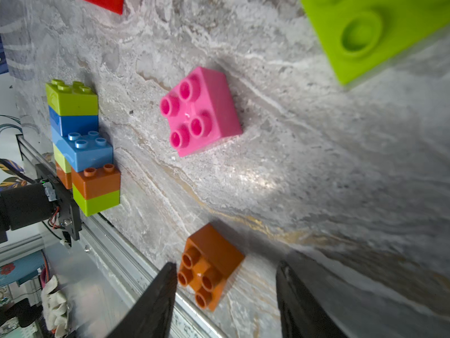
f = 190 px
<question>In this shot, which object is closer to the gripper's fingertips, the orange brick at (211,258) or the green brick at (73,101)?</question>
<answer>orange brick</answer>
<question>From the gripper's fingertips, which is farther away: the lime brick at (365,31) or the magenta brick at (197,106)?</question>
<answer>lime brick</answer>
